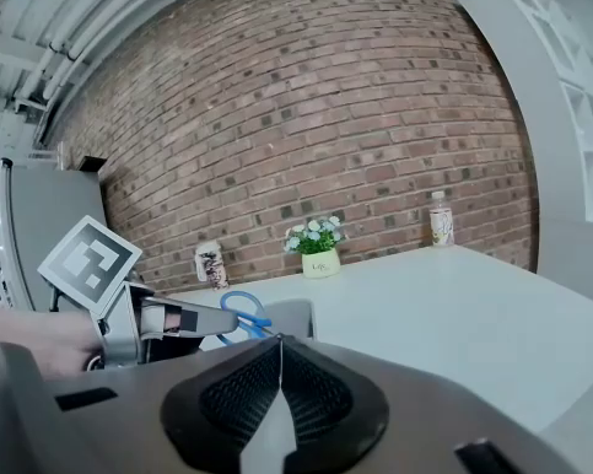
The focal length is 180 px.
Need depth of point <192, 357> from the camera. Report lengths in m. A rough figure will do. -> Approx. 0.07 m
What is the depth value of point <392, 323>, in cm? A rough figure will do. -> Approx. 28 cm
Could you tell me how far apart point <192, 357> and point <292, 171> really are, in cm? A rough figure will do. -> Approx. 64 cm
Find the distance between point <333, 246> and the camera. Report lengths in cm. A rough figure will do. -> Approx. 57 cm
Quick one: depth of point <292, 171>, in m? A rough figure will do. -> Approx. 0.64 m
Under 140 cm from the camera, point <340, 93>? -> Yes
